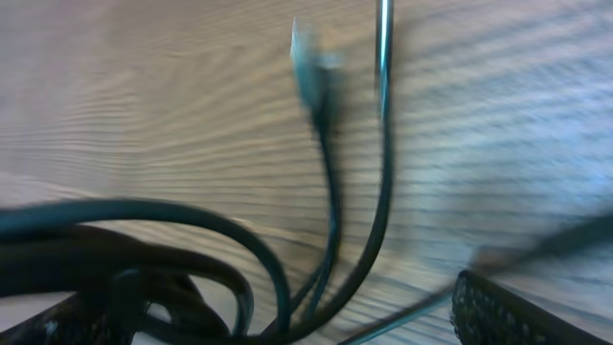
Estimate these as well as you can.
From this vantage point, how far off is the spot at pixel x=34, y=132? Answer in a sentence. It's 0.402 m away.
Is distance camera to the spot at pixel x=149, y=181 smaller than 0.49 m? Yes.
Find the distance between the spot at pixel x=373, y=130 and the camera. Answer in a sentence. The camera is 0.158 m from the spot at pixel x=373, y=130.
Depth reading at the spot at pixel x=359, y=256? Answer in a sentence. I'd estimate 0.152 m.
